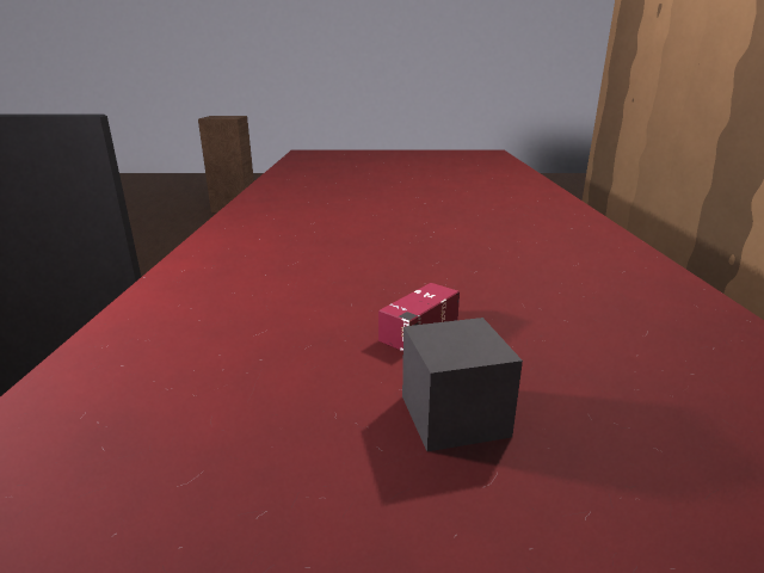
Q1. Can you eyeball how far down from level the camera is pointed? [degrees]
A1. 24 degrees

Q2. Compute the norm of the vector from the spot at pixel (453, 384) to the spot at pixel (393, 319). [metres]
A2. 0.113m

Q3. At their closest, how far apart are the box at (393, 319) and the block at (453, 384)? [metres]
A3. 0.049m

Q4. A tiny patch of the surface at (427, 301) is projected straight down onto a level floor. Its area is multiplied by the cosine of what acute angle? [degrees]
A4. 1 degree

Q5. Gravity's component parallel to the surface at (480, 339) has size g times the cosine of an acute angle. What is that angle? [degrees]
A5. 90 degrees

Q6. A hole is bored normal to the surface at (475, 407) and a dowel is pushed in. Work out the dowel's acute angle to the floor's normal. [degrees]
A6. 90 degrees

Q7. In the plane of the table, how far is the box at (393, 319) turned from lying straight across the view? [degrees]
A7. 50 degrees

